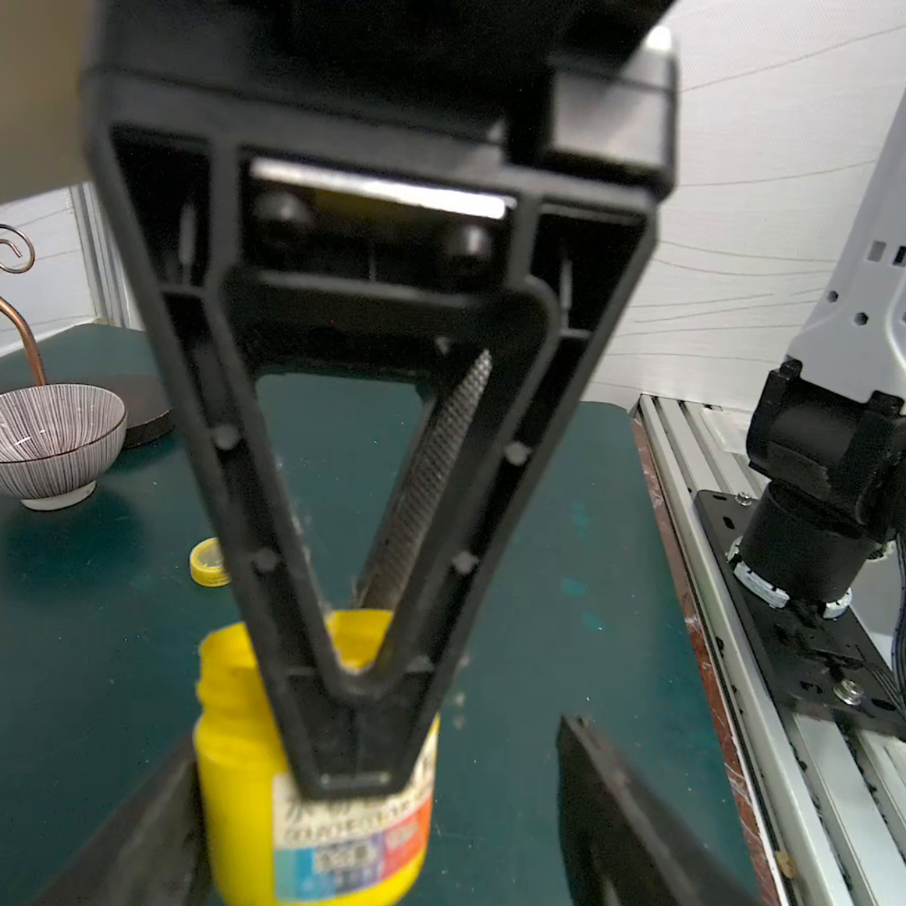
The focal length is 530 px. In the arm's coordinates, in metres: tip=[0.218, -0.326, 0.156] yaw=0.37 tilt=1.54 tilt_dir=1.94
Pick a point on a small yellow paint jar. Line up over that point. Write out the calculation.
Small yellow paint jar: pixel (315, 866)
Where the gripper would land: (400, 749)
Error right in the picture ≈ -0.013 m
Error up in the picture ≈ -0.019 m
Picture right, in the arm's axes = (cos(yaw), sin(yaw)) = (cos(0.37), sin(0.37)) = (0.932, 0.362)
Picture up, in the arm's axes = (-sin(yaw), cos(yaw)) = (-0.362, 0.932)
Move = error right × picture right + error up × picture up = -0.013 × (0.932, 0.362) + (-0.019) × (-0.362, 0.932) = (-0.005, -0.022) m
New position = tip + move = (0.218, -0.326) + (-0.005, -0.022) = (0.213, -0.348) m
Length of the move = √((-0.005)² + (-0.022)²) = 0.023 m
Lined up to begin with (within 0.02 m)? 0.023 ≥ 0.02, so no
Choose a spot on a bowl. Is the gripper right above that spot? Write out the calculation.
Bowl: pixel (34, 440)
Where the gripper would land: (400, 749)
Error right in the picture ≈ -0.272 m
Error up in the picture ≈ 0.295 m
Picture right, in the arm's axes = (cos(yaw), sin(yaw)) = (cos(0.37), sin(0.37)) = (0.932, 0.362)
Picture up, in the arm's axes = (-sin(yaw), cos(yaw)) = (-0.362, 0.932)
Move = error right × picture right + error up × picture up = -0.272 × (0.932, 0.362) + 0.295 × (-0.362, 0.932) = (-0.360, 0.176) m
New position = tip + move = (0.218, -0.326) + (-0.360, 0.176) = (-0.142, -0.150) m
Length of the move = √((-0.360)² + 0.176²) = 0.401 m
Lined up (within 0.02 m)? 0.401 ≥ 0.02, so no
